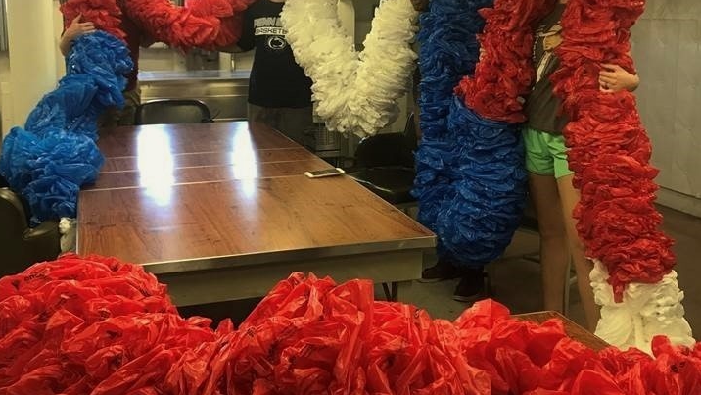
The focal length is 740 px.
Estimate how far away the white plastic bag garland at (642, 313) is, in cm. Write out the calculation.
Edge pixels: (595, 331), (692, 331)
Actual span ~ 30.9 cm
Apparent span = 692 - 595 = 97 px
Depth = focal length * actual span / apparent span = 740 * 30.9 / 97 = 235.7 cm
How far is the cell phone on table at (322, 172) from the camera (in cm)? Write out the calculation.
Edge pixels: (305, 176), (344, 170)
Actual span ~ 16.0 cm
Apparent span = sqrt((344 - 305)**2 + (176 - 170)**2) = 39 px
Depth = focal length * actual span / apparent span = 740 * 16.0 / 39 = 303.6 cm
